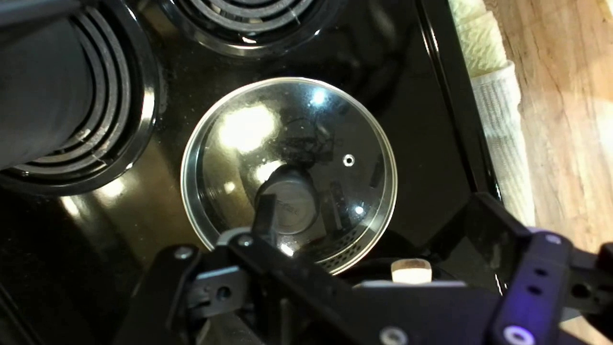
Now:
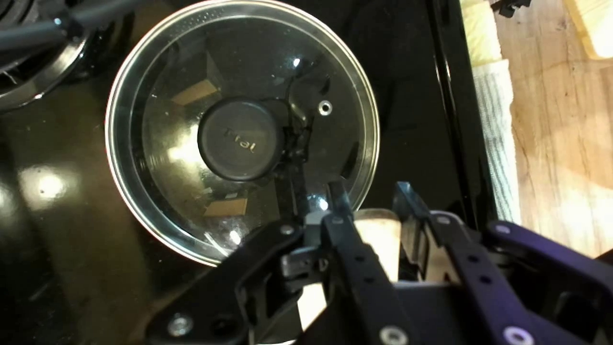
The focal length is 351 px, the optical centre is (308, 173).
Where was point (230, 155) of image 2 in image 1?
[282, 219]
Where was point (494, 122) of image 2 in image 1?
[503, 123]
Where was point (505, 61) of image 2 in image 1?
[511, 66]
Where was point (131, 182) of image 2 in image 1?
[206, 228]
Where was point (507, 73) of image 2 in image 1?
[513, 77]
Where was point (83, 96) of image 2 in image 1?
[156, 163]
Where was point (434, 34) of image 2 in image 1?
[438, 70]
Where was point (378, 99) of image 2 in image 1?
[393, 132]
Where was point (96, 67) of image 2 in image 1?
[162, 140]
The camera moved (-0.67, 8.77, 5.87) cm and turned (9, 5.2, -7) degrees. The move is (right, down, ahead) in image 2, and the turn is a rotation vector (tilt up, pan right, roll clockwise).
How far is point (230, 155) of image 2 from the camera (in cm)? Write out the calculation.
In image 1: (282, 219)
Lens distortion: small
With the camera's turn undone = (282, 219) rotated by (-9, -5.2, 7) degrees = (239, 272)
Shift in y = 272 − 155 = 117 px
Pixels from centre = 272 − 173 = 99 px
Depth = (focal length × move down − pixels from centre × move ahead) / shift = (351 × 8.77 − 99 × 5.87) / 117 = (3078.27 − 581.13) / 117 = 2497.14 / 117 = 21.3 cm
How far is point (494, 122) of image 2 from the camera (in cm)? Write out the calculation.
In image 1: (503, 123)
Lens distortion: small
With the camera's turn undone = (503, 123) rotated by (-9, -5.2, 7) degrees = (464, 200)
Shift in y = 200 − 122 = 78 px
Pixels from centre = 200 − 173 = 27 px
Depth = (focal length × move down − pixels from centre × move ahead) / shift = (351 × 8.77 − 27 × 5.87) / 78 = (3078.27 − 158.49) / 78 = 2919.78 / 78 = 37.4 cm
